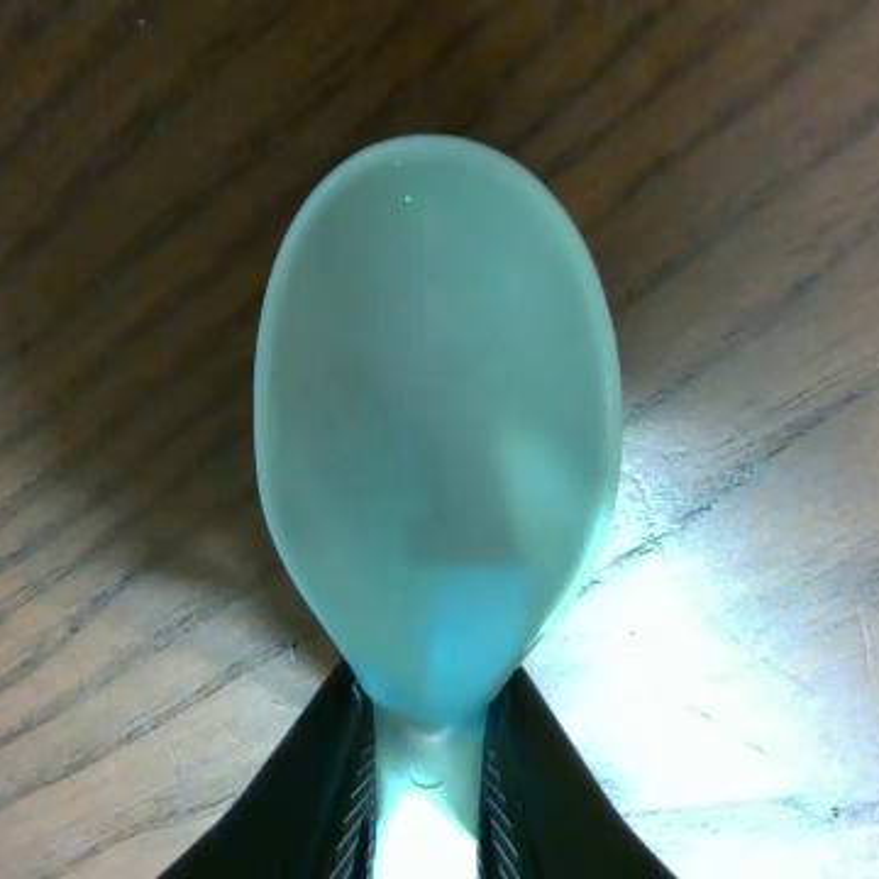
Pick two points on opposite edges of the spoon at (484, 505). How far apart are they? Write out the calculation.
True size: about 3.4 cm
Edges: (262, 505), (611, 505)
Apparent size = 611 - 262 = 349 px
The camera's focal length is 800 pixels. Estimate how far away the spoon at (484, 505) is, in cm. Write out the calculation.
Distance = focal length * true size / apparent size = 800 * 3.4 / 349 = 7.8 cm
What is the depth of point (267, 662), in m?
0.09
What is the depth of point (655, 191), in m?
0.07
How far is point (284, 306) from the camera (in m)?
0.07
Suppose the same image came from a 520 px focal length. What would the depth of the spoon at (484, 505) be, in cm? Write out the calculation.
Distance = focal length * true size / apparent size = 520 * 3.4 / 349 = 5.1 cm
